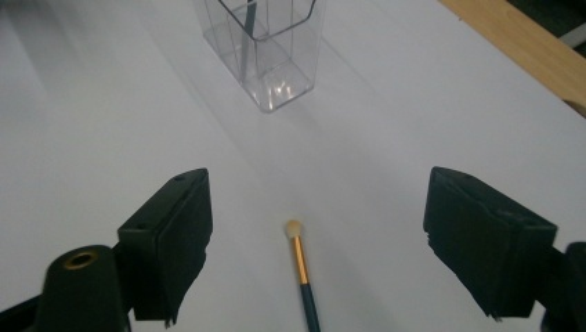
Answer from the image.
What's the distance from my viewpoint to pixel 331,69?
Roughly 30.2 cm from the viewpoint.
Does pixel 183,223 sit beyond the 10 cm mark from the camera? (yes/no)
no
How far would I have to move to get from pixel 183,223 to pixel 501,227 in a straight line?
Looks like 7.4 cm.
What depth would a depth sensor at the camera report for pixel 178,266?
7.3 cm.
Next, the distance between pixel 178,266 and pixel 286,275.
Roughly 16.2 cm in a straight line.
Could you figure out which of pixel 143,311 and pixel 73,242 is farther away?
Pixel 73,242.
